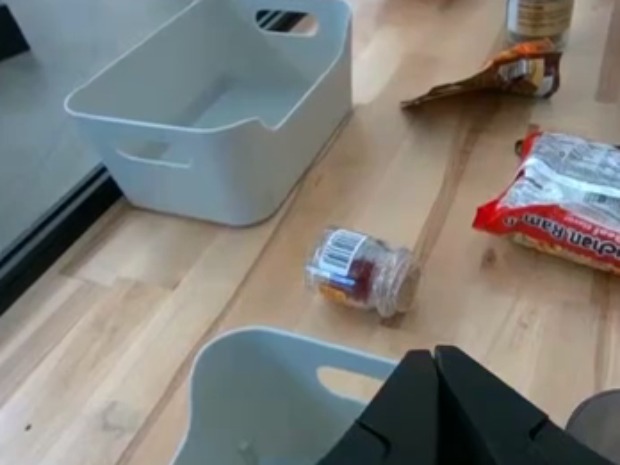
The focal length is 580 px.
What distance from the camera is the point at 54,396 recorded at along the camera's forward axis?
327mm

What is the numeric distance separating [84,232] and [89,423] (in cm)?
16.2

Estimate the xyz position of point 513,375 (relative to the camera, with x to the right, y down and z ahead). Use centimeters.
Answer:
(10.5, 7.3, 28.2)

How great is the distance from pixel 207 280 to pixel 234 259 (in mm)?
23

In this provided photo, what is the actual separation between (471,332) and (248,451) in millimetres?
134

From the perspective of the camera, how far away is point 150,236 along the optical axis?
0.41 meters

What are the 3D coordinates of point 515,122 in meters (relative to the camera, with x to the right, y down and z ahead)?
(0.163, -0.088, 0.447)

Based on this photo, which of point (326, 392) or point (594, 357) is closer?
point (326, 392)

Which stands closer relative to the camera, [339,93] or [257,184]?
[257,184]

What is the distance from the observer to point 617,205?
31.0cm

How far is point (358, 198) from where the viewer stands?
0.41 metres

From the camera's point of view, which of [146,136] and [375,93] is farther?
[375,93]

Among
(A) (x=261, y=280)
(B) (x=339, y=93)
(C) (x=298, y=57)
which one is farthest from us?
(C) (x=298, y=57)

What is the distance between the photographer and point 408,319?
0.32 meters

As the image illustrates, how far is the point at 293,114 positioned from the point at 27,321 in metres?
0.21

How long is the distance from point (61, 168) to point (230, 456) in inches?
84.81

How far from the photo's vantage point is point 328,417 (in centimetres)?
24.2

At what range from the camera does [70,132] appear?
2.39 m

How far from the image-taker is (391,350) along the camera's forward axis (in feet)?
1.01

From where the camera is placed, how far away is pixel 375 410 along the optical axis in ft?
0.25

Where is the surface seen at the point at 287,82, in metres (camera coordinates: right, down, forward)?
(-0.018, -0.132, 0.528)

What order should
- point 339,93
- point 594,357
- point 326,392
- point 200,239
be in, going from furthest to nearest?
1. point 339,93
2. point 200,239
3. point 594,357
4. point 326,392

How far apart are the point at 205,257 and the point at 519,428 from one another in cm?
33.5
